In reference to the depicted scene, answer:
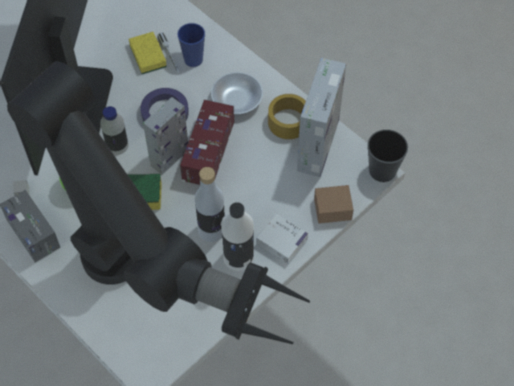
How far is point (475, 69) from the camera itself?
3.291m

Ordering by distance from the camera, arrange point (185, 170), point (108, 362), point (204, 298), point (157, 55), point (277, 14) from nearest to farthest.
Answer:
1. point (204, 298)
2. point (108, 362)
3. point (185, 170)
4. point (157, 55)
5. point (277, 14)

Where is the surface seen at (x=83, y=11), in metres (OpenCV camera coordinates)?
(-0.413, -0.430, 2.268)

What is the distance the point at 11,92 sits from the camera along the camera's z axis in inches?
71.62

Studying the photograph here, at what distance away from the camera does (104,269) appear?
195.7 centimetres

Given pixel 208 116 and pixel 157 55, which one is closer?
pixel 208 116

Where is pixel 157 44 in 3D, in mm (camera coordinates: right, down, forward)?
(-241, -360, 2321)

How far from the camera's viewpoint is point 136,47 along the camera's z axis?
231.7 cm

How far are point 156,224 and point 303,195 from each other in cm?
56.5

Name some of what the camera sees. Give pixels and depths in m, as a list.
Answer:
- cup (192, 43): 2.232 m

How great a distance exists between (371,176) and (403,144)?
0.363 feet

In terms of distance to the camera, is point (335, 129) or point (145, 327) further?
point (335, 129)

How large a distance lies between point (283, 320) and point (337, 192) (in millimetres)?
824

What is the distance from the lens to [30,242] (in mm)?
1993

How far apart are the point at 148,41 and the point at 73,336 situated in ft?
3.115

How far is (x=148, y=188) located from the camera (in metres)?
2.097

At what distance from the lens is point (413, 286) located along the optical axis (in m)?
2.867

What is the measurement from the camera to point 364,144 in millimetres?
2204
